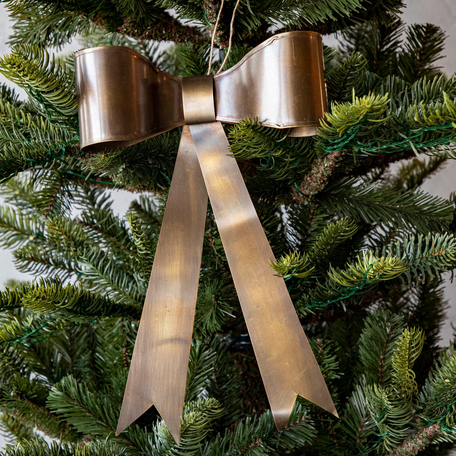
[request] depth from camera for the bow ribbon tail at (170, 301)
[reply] ~66.7 centimetres
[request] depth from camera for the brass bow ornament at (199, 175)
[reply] ~69.5 centimetres
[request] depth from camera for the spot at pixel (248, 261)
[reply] ~66.0 centimetres
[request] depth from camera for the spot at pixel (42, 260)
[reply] ~82.2 centimetres
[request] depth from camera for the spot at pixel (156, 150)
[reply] ~73.4 centimetres
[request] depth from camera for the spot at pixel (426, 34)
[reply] ~80.5 centimetres
